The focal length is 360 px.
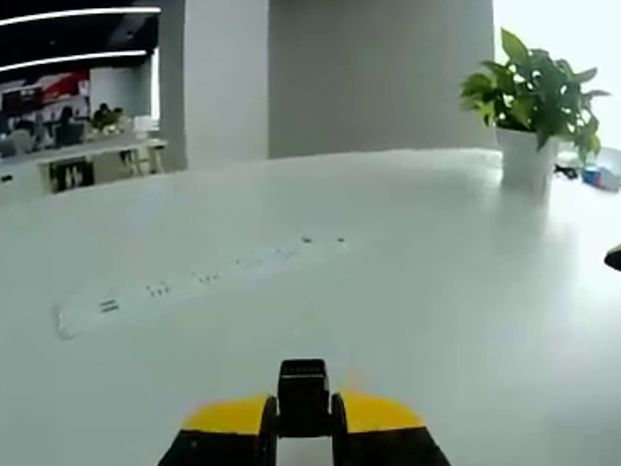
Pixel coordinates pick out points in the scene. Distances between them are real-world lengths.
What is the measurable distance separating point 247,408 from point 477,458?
0.356 feet

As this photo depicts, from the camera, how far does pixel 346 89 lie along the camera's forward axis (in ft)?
9.25

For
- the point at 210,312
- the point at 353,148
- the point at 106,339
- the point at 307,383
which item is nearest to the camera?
the point at 307,383

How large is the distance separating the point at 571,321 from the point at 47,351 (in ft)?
1.23

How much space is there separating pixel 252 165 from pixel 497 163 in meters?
0.81

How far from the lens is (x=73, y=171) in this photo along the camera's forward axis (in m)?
3.39

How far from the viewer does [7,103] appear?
9.140 feet

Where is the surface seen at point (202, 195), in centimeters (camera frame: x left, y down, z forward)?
(18.0, -6.3, 57.2)

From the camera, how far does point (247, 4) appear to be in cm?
219.7

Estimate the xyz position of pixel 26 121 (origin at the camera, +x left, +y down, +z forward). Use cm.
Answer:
(327.6, -130.3, 300.0)

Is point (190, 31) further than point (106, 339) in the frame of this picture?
Yes

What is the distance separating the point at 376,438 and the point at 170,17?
9.229 feet

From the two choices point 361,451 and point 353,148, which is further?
point 353,148

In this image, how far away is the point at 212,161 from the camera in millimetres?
2420

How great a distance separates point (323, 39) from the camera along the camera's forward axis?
9.363ft

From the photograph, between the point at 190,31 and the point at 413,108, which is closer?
the point at 190,31

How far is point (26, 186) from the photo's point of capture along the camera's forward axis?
4.738 feet

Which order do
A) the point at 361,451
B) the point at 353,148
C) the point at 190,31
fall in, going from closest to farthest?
the point at 361,451, the point at 190,31, the point at 353,148

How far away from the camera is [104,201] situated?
542mm

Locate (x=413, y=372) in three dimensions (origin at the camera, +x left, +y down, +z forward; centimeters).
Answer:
(-5.8, 7.8, 18.3)

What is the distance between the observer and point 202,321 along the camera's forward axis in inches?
9.03

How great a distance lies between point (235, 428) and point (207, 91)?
2.49 meters

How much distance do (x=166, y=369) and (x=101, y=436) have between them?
2.33 inches
